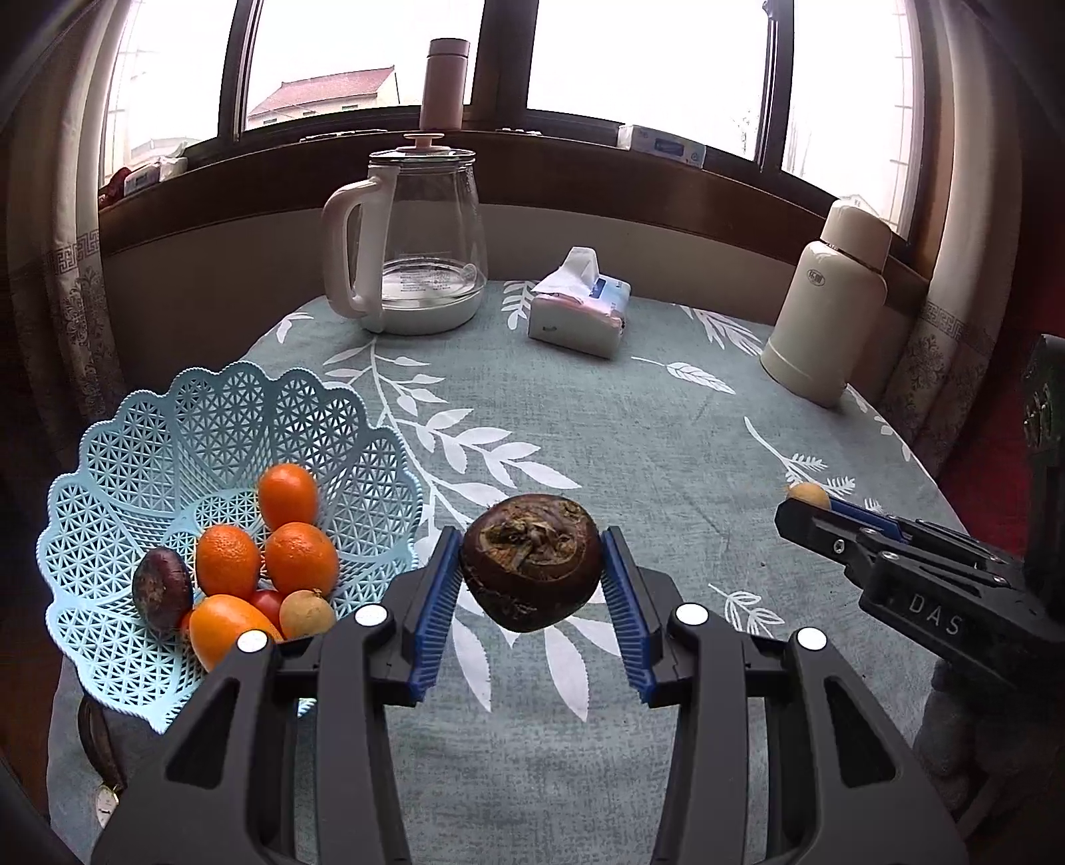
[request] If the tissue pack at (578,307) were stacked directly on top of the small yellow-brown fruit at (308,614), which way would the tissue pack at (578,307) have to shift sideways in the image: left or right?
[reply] Left.
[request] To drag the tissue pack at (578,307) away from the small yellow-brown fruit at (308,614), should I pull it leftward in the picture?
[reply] No.
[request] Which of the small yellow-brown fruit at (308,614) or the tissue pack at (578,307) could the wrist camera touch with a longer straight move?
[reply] The tissue pack.
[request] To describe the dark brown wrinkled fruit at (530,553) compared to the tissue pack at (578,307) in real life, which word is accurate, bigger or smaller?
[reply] Smaller.
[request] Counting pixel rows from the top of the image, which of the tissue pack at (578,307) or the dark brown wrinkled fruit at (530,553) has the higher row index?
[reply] The dark brown wrinkled fruit.
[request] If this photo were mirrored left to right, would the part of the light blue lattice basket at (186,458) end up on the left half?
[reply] No.
